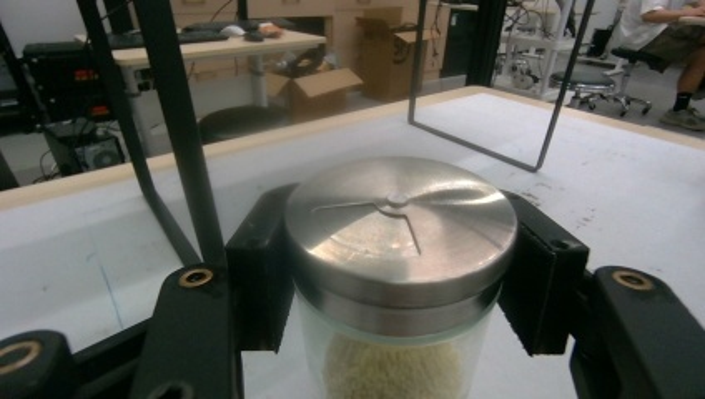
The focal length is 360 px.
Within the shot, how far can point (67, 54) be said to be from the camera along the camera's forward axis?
2.106 metres

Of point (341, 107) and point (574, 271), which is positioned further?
point (341, 107)

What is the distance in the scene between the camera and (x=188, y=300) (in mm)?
63

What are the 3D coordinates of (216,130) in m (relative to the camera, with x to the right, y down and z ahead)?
(-0.420, -0.216, 1.112)

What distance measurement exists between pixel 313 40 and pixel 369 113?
1051 millimetres

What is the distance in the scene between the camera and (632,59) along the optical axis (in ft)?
8.701

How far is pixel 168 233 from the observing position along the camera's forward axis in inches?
11.41

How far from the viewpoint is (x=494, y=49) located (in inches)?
55.72

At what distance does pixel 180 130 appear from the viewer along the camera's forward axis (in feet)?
0.481

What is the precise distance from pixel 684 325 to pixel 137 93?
1.703m

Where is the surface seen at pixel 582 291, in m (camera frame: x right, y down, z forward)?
(0.047, 0.019, 0.073)

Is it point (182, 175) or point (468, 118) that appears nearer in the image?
point (182, 175)

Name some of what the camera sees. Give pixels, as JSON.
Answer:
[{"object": "round steel lid", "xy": [399, 220]}]

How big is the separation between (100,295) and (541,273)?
264 millimetres

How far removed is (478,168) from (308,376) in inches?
11.93

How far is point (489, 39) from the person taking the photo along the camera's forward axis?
54.31 inches

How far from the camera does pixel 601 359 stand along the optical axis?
0.211 feet

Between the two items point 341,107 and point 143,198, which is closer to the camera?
point 143,198
